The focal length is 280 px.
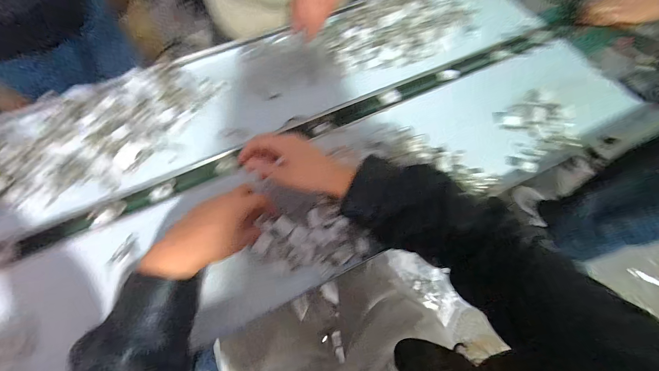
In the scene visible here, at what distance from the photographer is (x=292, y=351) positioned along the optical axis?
1.584 feet

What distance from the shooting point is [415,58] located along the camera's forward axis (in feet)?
1.747

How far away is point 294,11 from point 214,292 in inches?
20.67

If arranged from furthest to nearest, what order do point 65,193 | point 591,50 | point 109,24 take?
point 109,24
point 591,50
point 65,193

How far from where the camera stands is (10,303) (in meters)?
0.368

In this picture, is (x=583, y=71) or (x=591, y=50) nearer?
(x=583, y=71)

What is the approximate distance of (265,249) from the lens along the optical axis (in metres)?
0.387

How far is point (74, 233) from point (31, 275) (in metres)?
0.067

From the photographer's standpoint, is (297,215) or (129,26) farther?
(129,26)

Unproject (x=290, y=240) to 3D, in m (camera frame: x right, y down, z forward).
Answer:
(-0.055, 0.076, 0.391)

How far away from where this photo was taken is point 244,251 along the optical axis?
0.384 meters

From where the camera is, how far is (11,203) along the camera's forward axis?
16.07 inches

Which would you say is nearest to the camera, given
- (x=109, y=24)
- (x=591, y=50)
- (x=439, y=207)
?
(x=439, y=207)

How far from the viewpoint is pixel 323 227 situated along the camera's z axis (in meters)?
0.386

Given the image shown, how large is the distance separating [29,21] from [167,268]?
0.829 m

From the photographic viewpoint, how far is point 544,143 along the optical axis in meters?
0.459

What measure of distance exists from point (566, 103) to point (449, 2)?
12.40 inches

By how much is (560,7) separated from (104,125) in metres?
1.010

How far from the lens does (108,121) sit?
44.0 centimetres

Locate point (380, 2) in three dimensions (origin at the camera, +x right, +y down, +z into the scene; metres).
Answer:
(0.093, -0.336, 0.518)

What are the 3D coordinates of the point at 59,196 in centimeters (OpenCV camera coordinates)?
(-40.6, 1.6, 42.4)

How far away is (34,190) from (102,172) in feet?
0.306

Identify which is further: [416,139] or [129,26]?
[129,26]
